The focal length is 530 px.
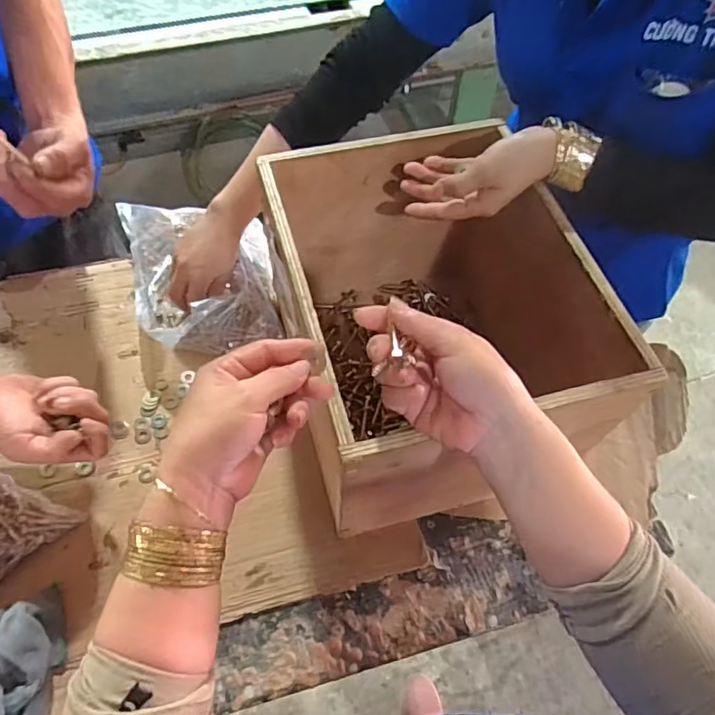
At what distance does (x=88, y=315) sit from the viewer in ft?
2.339

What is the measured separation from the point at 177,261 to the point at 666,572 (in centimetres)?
58.2

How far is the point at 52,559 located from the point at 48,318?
0.326 metres

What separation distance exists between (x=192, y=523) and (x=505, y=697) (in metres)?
1.221

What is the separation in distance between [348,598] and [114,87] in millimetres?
1394

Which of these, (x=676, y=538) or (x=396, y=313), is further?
(x=676, y=538)

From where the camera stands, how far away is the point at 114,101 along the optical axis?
1399 mm

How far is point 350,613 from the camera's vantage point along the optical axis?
532 mm

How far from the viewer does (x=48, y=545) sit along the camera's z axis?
1.779 feet

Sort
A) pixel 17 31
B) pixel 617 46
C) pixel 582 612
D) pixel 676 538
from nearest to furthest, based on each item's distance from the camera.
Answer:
1. pixel 582 612
2. pixel 617 46
3. pixel 17 31
4. pixel 676 538

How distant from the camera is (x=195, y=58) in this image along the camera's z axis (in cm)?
133.9

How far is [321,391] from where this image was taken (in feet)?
1.161

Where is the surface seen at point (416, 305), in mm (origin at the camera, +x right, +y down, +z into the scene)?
(78, -68, 713)

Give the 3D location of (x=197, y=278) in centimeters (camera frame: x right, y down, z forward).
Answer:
(-19.7, -9.6, 65.5)

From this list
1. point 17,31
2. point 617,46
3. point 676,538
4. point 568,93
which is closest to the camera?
point 617,46

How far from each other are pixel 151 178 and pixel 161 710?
2343 mm

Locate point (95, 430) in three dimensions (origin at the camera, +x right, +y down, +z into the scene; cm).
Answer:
(-25.0, 7.0, 50.1)

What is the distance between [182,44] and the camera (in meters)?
1.307

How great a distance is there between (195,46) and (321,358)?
1.263 meters

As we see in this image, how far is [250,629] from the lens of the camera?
20.44 inches

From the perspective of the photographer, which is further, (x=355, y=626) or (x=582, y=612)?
(x=355, y=626)

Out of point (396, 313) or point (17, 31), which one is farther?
point (17, 31)

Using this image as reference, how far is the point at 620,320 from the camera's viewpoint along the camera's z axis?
43.5 centimetres
